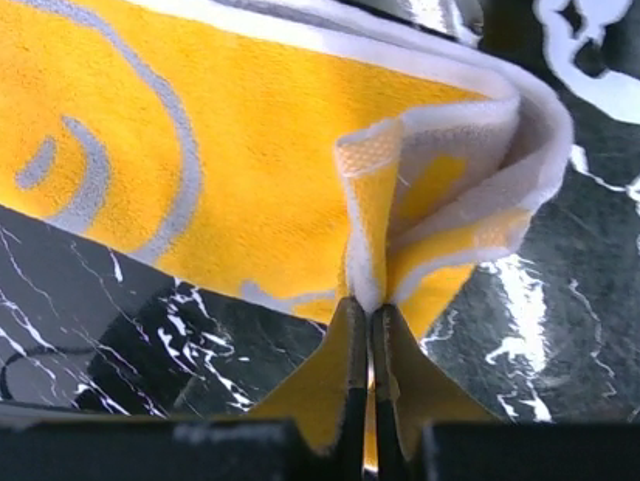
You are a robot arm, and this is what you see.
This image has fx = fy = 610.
What's the depth to the spot at (202, 146) (centimetres)? No need to be exact. Use a full sentence.
Answer:
The depth of the spot at (202, 146) is 20 centimeters.
Next, the distance between the spot at (10, 2) and the spot at (146, 199). Report lengths in centimetres. No need to be exact. Use a full sentence.
Answer:
distance from the spot at (10, 2) to the spot at (146, 199) is roughly 7 centimeters
Work out how much farther the spot at (50, 196) lies from the camera than the spot at (10, 2) does. Report lengths in centimetres. No need to be exact. Use a full sentence.
Answer:
The front-to-back separation from the spot at (10, 2) back to the spot at (50, 196) is 4 centimeters.
Measure the straight-line distance from the spot at (515, 117) to the spot at (50, 196). Report lengths in centimetres. No need to be exact. Use a full sentence.
Answer:
The spot at (50, 196) lies at a distance from the spot at (515, 117) of about 18 centimeters.
Camera distance of the spot at (146, 199) (centimetres)? No need to be exact. Use a full sentence.
Answer:
Along the camera's viewing axis, the spot at (146, 199) is 22 centimeters out.
which one closer to camera, the spot at (465, 356) or the spot at (304, 186)? Use a full sentence.
Answer:
Of the spot at (465, 356) and the spot at (304, 186), the shallower in depth is the spot at (304, 186).
